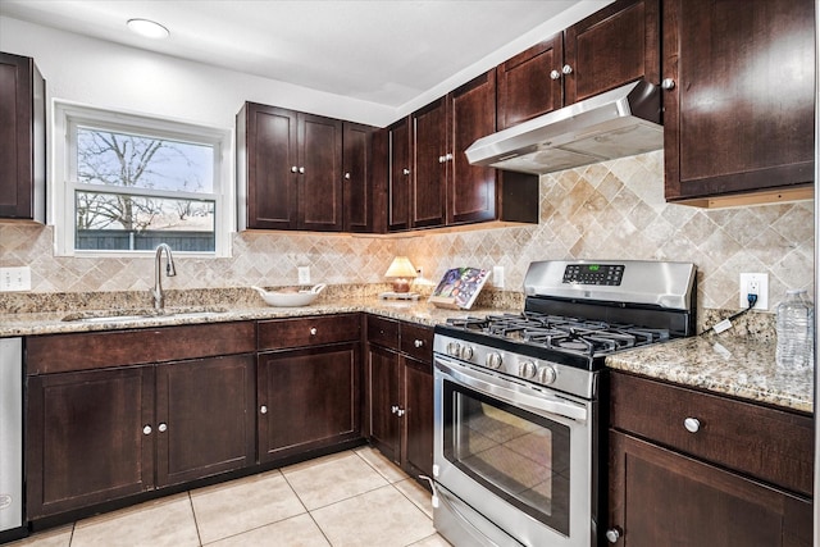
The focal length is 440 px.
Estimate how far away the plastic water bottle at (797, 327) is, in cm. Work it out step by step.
Edges: (795, 290), (795, 373)
Actual span: about 22.9 cm
Span in the image = 373 - 290 = 83 px
Distance = focal length * actual span / span in the image = 440 * 22.9 / 83 = 121.4 cm
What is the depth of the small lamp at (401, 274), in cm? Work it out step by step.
Edges: (409, 259), (392, 290)
Actual span: about 26.6 cm
Span in the image = sqrt((409 - 392)^2 + (290 - 259)^2) = 35 px
Distance = focal length * actual span / span in the image = 440 * 26.6 / 35 = 334.4 cm
